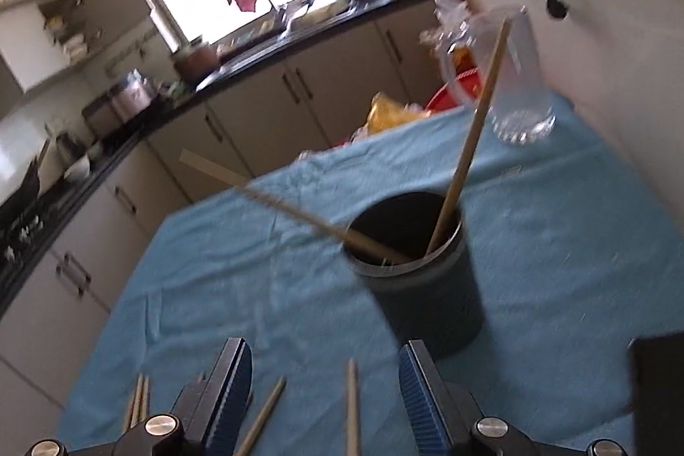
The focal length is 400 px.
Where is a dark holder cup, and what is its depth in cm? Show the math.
Location: (426, 299)
Edge pixels: (367, 288), (471, 264)
Apparent size = sqrt((471 - 367)**2 + (288 - 264)**2) = 107 px
Physical size ~ 6.7 cm
Distance = focal length * physical size / apparent size = 400 * 6.7 / 107 = 25.0 cm
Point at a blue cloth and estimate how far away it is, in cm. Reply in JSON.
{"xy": [583, 266], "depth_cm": 27.3}
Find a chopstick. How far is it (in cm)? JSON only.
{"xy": [452, 198], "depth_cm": 23.3}
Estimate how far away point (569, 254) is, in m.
0.288
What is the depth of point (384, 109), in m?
0.857
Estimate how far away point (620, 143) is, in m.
0.506
